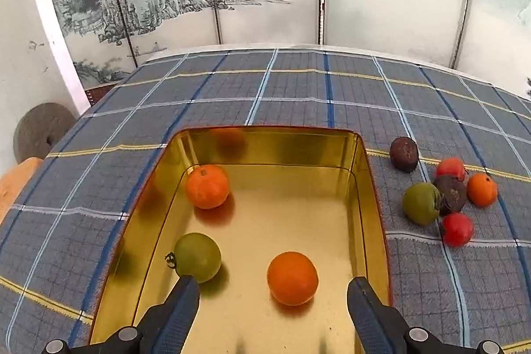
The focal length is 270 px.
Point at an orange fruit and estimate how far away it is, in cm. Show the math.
Pixel: (293, 280)
Edge pixels: (284, 252), (301, 304)
Size in the image = sqrt((301 - 284)**2 + (304 - 252)**2) = 55 px
True size ~ 3.6 cm
Distance from the camera = focal length * true size / size in the image = 270 * 3.6 / 55 = 17.7 cm
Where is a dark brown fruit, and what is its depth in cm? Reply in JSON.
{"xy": [403, 149], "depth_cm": 25.0}
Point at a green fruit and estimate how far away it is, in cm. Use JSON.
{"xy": [420, 199], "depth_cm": 20.3}
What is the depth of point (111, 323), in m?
0.145
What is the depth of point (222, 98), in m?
0.371
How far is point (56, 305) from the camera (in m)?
0.180
